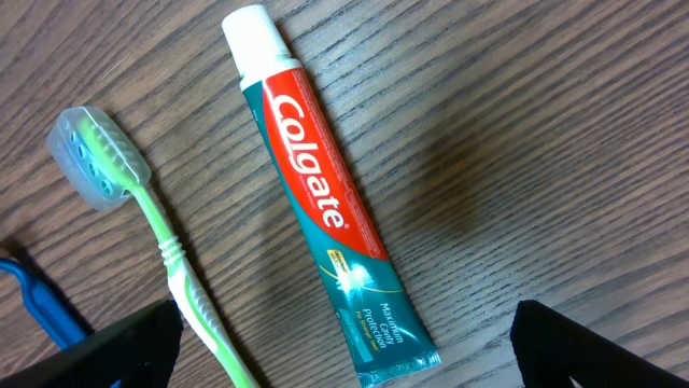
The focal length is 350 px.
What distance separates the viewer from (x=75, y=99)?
0.141 meters

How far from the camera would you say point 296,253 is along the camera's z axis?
14.2cm

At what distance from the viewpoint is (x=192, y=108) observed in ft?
0.442

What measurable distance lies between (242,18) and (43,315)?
160 mm

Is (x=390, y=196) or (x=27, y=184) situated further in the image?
(x=27, y=184)

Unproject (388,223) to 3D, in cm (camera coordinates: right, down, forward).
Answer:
(1.8, 1.2, 13.4)

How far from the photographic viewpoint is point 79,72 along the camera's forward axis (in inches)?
5.44

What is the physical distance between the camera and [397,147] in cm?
12.7

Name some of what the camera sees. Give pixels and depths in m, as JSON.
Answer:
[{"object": "toothpaste tube", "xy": [328, 205], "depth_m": 0.117}]

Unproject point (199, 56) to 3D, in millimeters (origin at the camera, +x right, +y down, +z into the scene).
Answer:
(-53, -51, 130)

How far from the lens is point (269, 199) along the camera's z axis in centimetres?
13.8

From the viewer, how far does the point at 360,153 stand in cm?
12.9

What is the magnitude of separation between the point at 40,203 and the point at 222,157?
91 millimetres

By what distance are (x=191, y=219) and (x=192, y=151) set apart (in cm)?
2.8

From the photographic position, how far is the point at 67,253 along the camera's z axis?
0.517 feet

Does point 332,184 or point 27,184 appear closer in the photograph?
point 332,184

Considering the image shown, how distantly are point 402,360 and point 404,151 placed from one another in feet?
0.267
